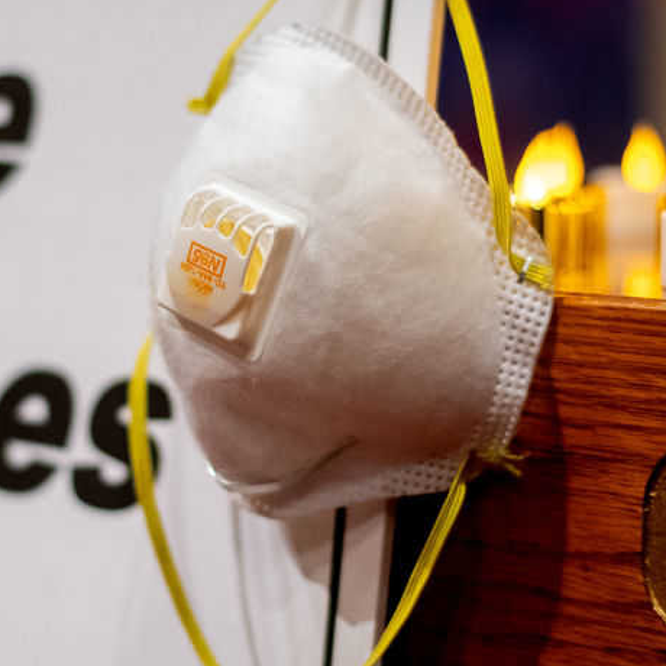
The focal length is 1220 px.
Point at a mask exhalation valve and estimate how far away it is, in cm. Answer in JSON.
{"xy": [229, 264], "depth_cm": 30.7}
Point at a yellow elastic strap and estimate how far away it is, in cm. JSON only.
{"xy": [469, 67], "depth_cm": 34.6}
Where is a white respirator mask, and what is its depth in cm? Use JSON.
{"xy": [338, 287], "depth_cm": 30.7}
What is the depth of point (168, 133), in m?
0.404
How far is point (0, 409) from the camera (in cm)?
42.0
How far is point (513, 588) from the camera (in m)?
0.340
